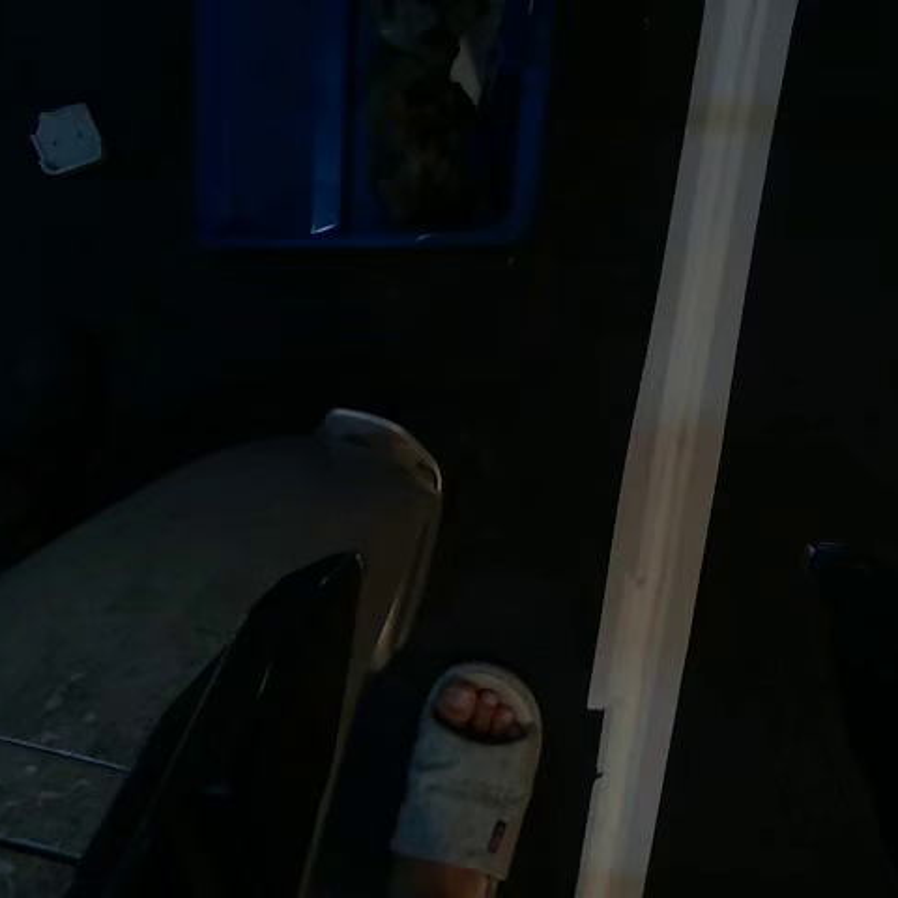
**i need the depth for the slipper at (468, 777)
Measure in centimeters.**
I'd estimate 57.9 cm.

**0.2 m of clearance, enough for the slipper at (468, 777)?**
yes

